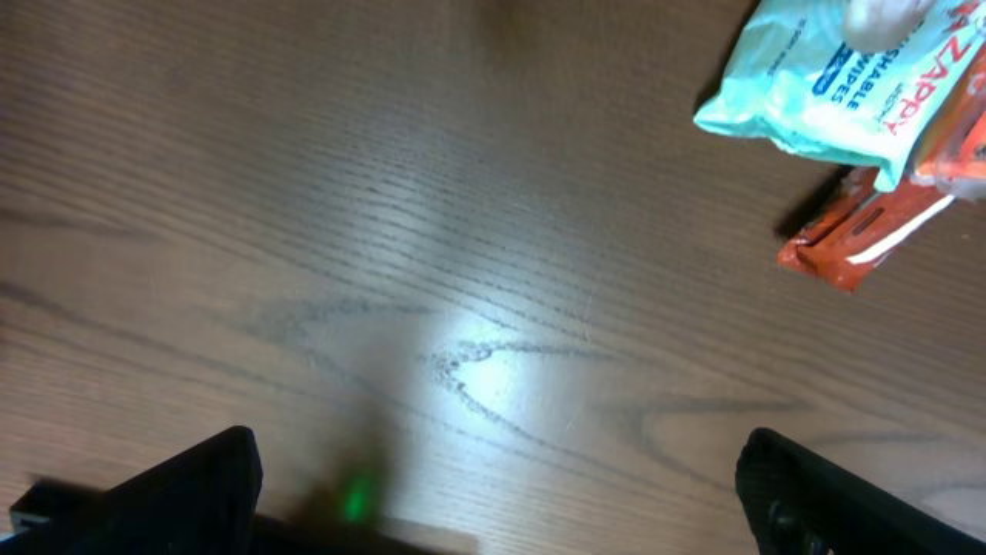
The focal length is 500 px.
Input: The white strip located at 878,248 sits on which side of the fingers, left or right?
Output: right
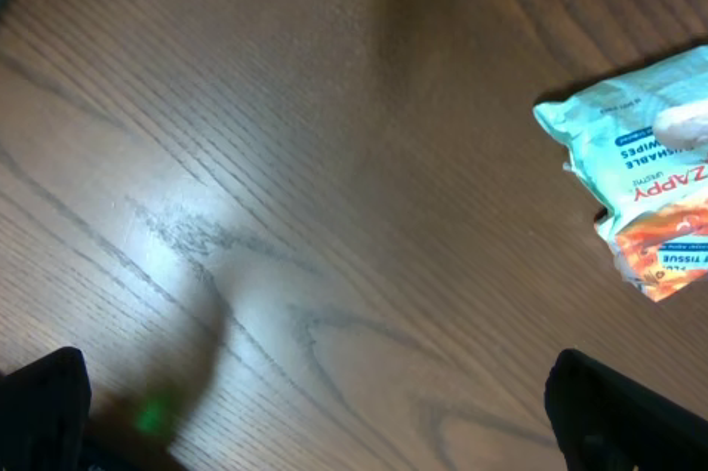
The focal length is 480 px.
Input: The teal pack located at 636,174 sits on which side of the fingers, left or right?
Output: right
